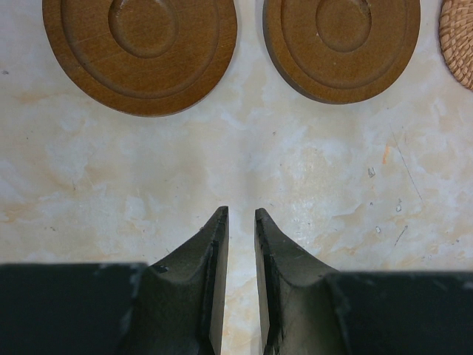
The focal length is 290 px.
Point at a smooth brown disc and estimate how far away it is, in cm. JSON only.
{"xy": [146, 57], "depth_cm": 17.6}
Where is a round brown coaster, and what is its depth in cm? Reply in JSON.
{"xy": [455, 29], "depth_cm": 21.0}
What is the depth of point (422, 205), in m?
0.232
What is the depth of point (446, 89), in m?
0.220
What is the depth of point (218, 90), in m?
0.192
